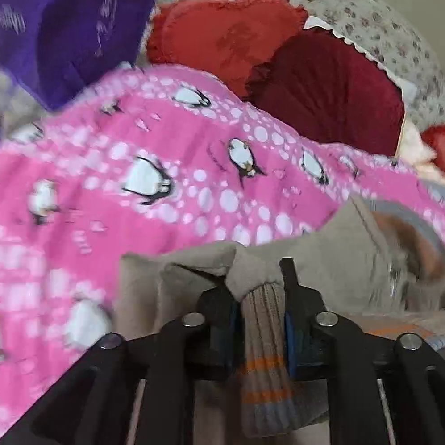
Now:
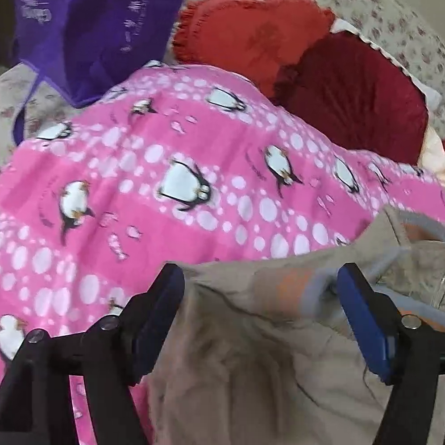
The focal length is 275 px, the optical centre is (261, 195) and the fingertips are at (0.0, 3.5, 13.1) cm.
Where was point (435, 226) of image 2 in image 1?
[410, 215]
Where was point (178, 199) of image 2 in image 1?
[140, 194]
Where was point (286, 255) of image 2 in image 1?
[248, 244]
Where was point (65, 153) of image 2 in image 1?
[37, 155]
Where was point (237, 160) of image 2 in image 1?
[199, 154]
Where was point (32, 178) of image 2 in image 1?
[6, 179]
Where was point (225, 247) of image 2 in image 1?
[185, 238]
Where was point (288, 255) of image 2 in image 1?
[250, 244]
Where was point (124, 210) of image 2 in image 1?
[89, 206]
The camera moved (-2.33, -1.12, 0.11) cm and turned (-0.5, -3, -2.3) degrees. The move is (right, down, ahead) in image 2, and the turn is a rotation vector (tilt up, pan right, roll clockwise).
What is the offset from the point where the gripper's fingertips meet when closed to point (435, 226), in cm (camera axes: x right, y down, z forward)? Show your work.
In image 1: (410, 215)
Lens distortion: too large to triangulate
Estimated depth ≈ 26.7 cm
Right of the camera ≈ 19.9 cm
Down from the camera ≈ 3.5 cm
From the fingertips = (right, down, depth) - fingertips = (19.9, 3.5, 26.7) - (0.0, 3.5, 13.1) = (19.9, 0.0, 13.6) cm
Between the fingers? no
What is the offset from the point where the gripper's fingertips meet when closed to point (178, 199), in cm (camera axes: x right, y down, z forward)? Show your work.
In image 1: (140, 194)
Lens distortion: too large to triangulate
Estimated depth ≈ 23.8 cm
Right of the camera ≈ -7.5 cm
Down from the camera ≈ 0.4 cm
From the fingertips = (right, down, depth) - fingertips = (-7.5, 0.4, 23.8) - (0.0, 3.5, 13.1) = (-7.5, -3.1, 10.7) cm
Between the fingers? no
